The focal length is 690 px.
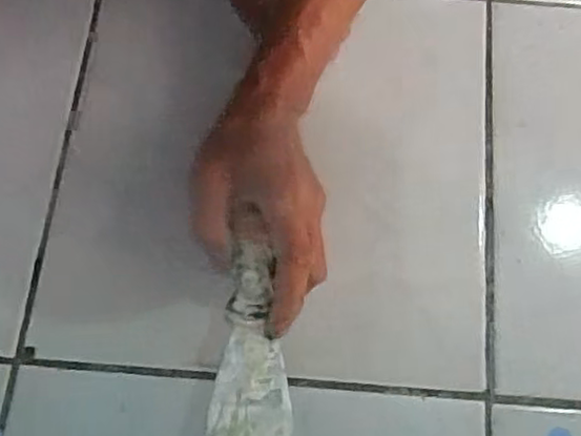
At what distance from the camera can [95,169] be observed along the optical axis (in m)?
0.507

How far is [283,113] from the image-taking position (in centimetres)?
43.9

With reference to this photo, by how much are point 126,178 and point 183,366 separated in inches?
5.56

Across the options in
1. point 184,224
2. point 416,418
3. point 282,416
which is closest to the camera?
point 282,416

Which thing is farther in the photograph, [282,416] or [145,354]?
[145,354]

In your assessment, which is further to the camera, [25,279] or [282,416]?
[25,279]

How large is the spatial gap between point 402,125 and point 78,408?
28.9 cm

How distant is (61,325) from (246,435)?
0.167 meters

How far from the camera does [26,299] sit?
18.71 inches

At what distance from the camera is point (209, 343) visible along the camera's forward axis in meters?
0.461

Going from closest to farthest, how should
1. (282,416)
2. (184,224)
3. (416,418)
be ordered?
(282,416) < (416,418) < (184,224)

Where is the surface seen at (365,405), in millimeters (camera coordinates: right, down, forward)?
(49, 120, 450)

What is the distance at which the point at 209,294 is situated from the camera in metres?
0.472

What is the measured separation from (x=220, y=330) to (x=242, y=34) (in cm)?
22.0

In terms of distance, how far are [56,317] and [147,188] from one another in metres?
0.106

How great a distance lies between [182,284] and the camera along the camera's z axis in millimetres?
478

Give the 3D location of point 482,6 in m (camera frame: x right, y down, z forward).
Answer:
(0.152, -0.167, 0.534)

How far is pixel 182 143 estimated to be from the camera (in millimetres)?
509

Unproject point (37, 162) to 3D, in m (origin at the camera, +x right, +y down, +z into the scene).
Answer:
(-0.179, -0.040, 0.504)

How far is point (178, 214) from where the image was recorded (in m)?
0.493

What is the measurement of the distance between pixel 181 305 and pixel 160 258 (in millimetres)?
37

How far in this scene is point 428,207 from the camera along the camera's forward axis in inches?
18.95
